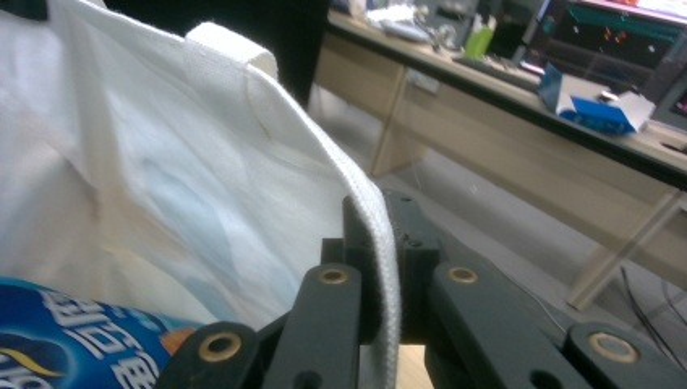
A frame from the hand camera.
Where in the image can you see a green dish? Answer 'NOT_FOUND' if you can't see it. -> NOT_FOUND
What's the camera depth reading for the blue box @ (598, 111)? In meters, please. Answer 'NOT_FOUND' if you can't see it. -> ~1.24 m
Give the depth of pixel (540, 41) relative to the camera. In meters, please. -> ~1.71 m
